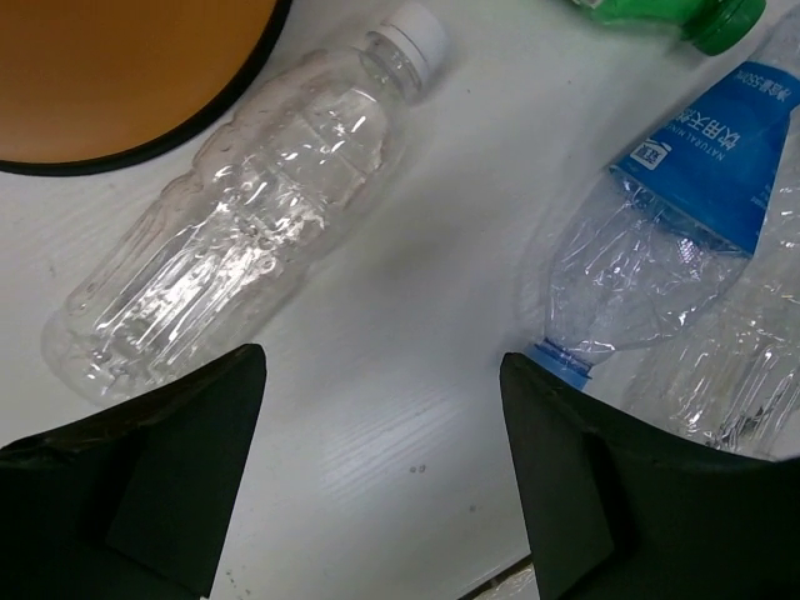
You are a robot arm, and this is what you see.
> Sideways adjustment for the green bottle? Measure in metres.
Approximately 0.152 m to the right.
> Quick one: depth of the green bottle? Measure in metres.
Around 0.228 m.
